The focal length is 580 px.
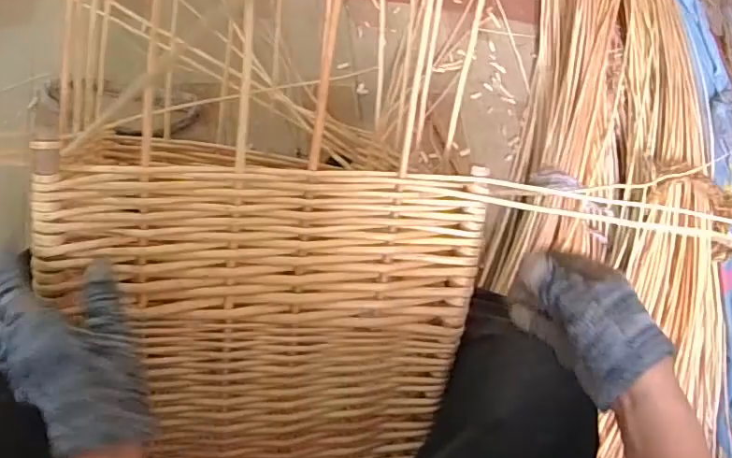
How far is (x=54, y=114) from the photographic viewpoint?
723 millimetres

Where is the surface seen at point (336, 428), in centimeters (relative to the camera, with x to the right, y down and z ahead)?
(-2.0, 15.5, 43.1)

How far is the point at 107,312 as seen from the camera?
30.2 centimetres

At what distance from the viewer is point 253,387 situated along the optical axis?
40.1cm

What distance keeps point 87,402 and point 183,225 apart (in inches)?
5.30

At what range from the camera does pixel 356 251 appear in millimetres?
402

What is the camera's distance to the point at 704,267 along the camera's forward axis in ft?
2.81

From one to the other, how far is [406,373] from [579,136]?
620 millimetres

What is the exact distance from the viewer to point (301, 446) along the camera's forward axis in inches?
16.67

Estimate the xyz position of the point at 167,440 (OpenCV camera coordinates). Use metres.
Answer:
(-0.144, 0.158, 0.388)

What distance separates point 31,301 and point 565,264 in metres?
0.32

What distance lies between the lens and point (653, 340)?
0.31 meters

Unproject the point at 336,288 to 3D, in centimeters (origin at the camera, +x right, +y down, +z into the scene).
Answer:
(-2.1, 4.2, 40.6)

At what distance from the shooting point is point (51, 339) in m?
0.27

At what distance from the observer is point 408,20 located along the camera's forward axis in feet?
3.07

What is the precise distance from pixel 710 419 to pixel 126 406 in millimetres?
978
